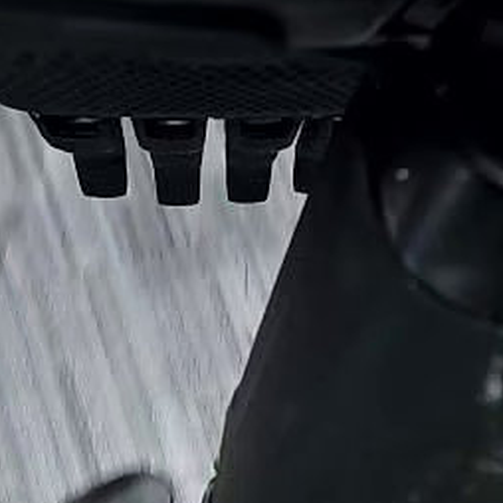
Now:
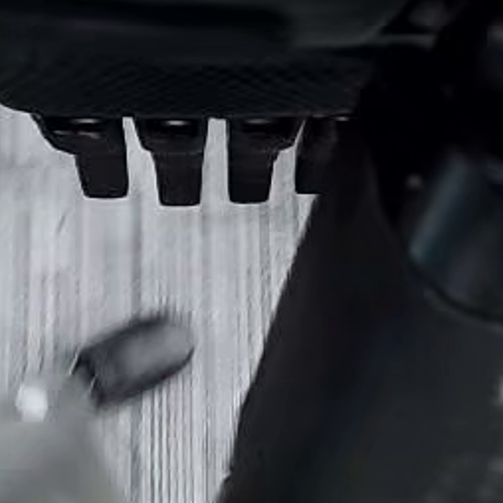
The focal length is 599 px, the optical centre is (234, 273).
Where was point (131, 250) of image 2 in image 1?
hidden
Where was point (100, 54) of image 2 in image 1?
on the gripper
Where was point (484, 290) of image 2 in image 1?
on the gripper
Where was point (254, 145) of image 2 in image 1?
on the gripper
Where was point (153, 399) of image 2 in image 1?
hidden
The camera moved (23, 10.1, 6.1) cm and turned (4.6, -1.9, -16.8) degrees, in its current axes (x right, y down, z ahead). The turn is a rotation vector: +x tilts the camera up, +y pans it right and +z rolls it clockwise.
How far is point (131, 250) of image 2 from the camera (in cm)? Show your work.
In image 1: hidden, so can't triangulate
Depth by eye ≈ 64.5 cm
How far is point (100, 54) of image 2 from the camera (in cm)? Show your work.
In image 1: it moves with the camera, so can't triangulate
Depth by eye ≈ 6.5 cm
